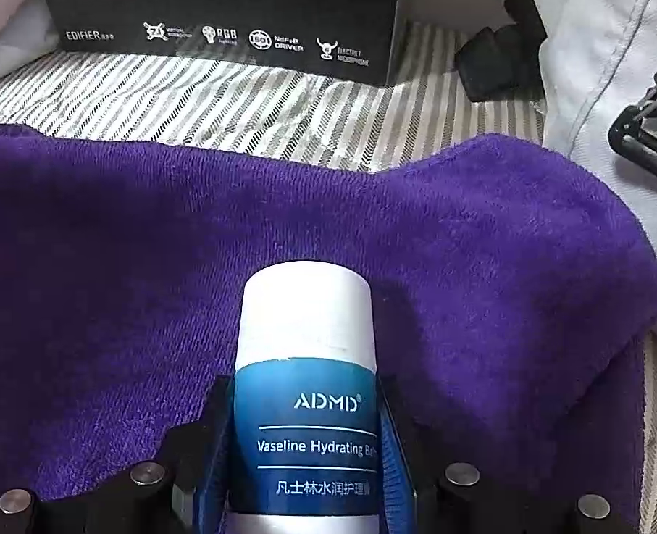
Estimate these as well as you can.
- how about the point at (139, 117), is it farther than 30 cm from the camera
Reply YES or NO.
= NO
